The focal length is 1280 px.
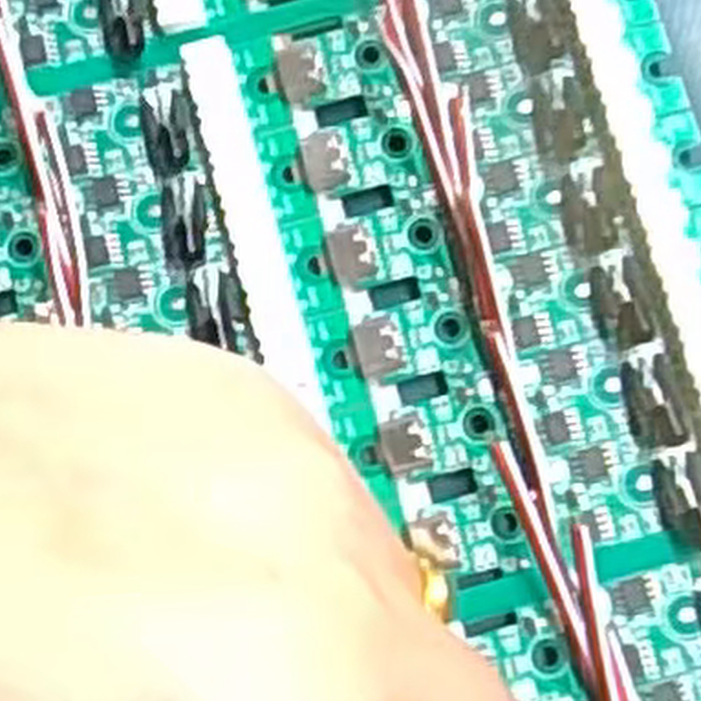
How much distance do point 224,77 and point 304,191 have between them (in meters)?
0.023

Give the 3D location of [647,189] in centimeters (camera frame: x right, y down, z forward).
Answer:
(4.7, -2.6, 19.9)

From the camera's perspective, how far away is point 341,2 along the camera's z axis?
213 millimetres

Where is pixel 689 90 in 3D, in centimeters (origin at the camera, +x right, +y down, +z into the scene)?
(5.6, -4.3, 20.7)

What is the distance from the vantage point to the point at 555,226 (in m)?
0.205

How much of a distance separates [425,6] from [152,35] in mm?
46

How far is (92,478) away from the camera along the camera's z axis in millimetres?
141

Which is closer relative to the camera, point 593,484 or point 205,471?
point 205,471

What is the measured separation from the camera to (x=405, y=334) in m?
0.204

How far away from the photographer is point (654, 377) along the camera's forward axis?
7.85 inches

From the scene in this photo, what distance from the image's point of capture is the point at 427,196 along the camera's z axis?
0.208 meters

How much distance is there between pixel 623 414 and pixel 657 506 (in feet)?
0.050

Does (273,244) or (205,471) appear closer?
(205,471)

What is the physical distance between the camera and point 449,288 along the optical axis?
0.206 meters

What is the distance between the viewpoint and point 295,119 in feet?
0.695

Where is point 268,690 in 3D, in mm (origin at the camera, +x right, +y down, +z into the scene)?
(-8, 34, 130)

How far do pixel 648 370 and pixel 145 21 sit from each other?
0.101 meters

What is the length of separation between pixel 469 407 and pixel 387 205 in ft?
0.117

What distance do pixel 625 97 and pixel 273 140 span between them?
5.8 centimetres

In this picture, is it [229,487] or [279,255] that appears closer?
[229,487]

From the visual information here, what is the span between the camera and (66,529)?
136mm
